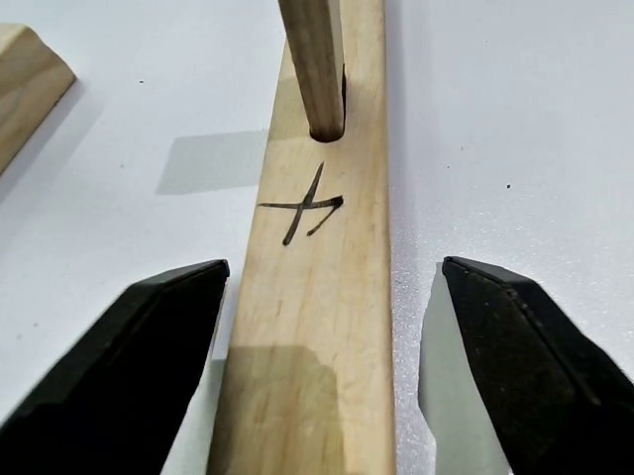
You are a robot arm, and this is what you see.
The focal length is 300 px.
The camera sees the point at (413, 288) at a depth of 102 mm.
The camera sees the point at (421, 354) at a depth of 94 mm.
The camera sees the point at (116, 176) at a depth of 132 mm.
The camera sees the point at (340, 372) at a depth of 74 mm.
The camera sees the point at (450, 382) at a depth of 90 mm.
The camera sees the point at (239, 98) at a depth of 140 mm.
